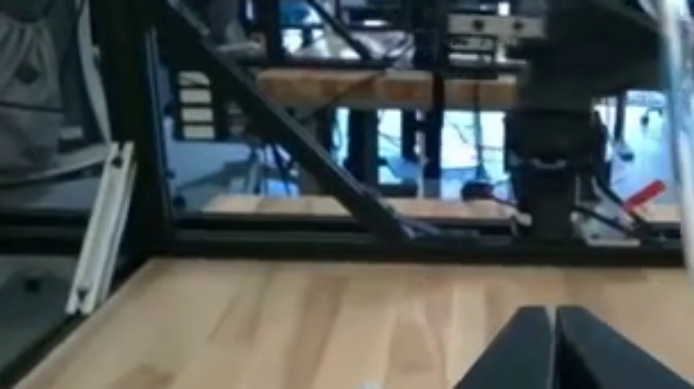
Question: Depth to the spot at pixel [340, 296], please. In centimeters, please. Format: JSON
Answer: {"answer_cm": 61.1}

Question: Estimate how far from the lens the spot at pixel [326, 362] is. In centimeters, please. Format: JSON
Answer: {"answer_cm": 51.1}

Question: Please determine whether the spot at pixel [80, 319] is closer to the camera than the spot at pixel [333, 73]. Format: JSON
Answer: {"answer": true}

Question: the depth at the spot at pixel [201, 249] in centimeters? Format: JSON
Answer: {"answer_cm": 69.8}

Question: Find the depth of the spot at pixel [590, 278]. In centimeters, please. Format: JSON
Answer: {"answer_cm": 61.4}

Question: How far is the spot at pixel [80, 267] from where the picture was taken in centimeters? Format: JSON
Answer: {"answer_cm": 62.8}

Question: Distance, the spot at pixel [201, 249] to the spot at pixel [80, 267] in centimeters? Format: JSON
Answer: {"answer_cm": 10.5}

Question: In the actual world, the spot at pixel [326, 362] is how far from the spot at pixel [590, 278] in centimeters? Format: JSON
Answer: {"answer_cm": 24.8}

